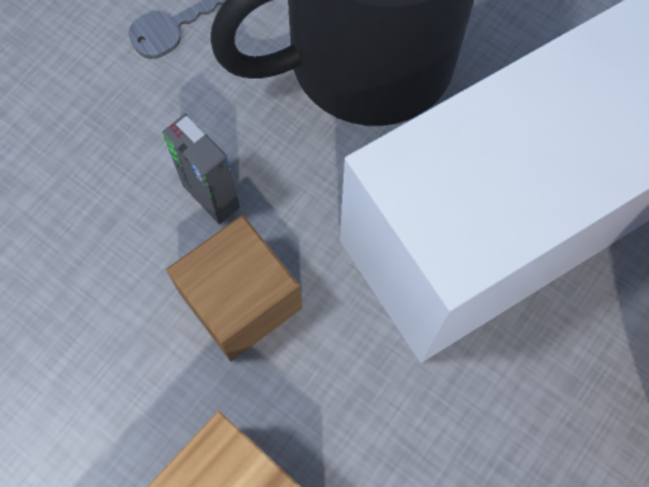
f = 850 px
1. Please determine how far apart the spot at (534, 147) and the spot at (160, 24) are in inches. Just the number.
7.9
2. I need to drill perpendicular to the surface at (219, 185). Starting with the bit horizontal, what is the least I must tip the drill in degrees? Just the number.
0
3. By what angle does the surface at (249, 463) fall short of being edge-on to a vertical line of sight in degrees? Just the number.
90
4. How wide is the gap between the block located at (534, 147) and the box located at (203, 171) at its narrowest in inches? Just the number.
1.8
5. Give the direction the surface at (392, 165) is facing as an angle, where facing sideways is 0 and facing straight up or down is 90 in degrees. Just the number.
90
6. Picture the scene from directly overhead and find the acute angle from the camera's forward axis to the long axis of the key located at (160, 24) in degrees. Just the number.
56
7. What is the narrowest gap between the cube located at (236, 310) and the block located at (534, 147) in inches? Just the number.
1.2
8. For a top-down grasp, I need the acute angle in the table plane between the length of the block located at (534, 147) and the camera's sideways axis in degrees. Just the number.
32
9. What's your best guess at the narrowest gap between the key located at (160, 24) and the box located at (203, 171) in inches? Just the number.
2.5
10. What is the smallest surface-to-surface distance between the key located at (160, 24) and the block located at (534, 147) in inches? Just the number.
4.9
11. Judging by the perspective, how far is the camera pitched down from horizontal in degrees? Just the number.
71
